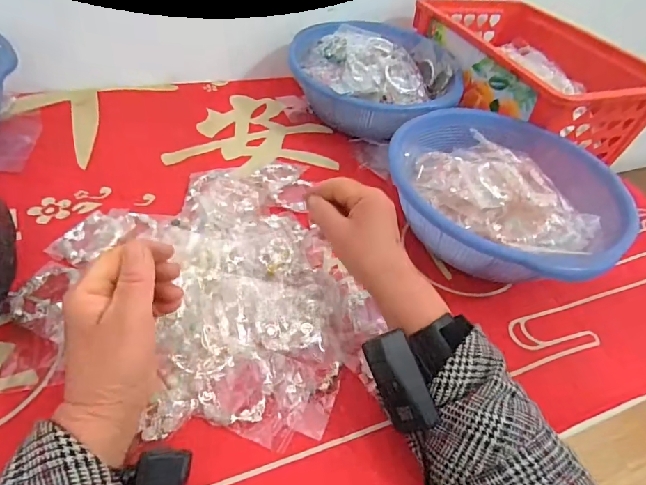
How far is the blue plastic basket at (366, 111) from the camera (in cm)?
62.9
